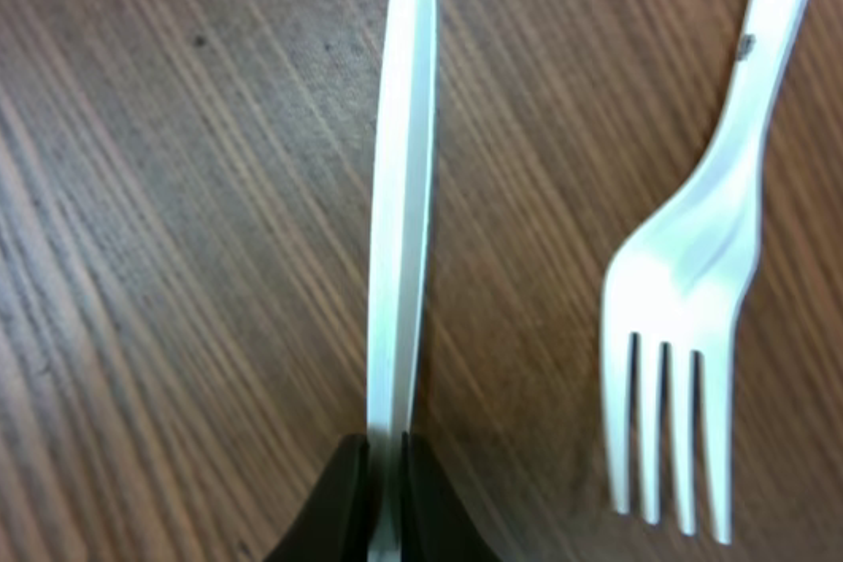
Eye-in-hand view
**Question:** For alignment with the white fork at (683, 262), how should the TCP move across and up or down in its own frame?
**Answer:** 5.8cm right, then 3.1cm up.

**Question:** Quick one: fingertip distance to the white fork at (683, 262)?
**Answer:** 6.9cm.

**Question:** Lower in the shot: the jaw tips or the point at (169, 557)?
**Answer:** The point at (169, 557).

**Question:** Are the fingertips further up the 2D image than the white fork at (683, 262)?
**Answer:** No.

